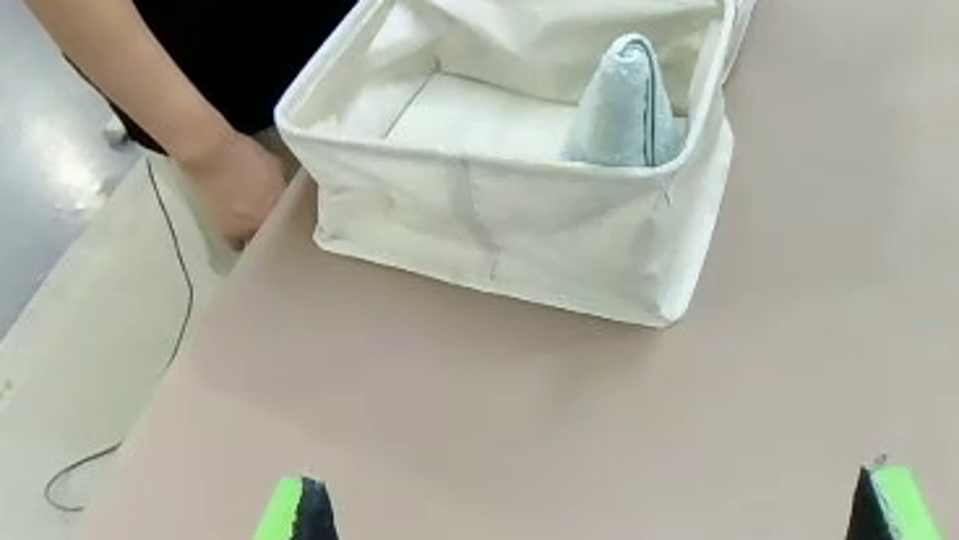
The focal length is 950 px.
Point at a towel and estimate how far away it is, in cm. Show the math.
Position in the image: (621, 126)
Endpoints: (617, 164), (654, 53)
Size in the image = sqrt((654 - 617)^2 + (164 - 53)^2) = 117 px
True size ≈ 6.8 cm
Depth = focal length * true size / size in the image = 950 * 6.8 / 117 = 55.2 cm
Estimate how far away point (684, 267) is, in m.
0.640
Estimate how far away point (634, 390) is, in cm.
59.9
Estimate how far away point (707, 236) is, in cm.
67.1
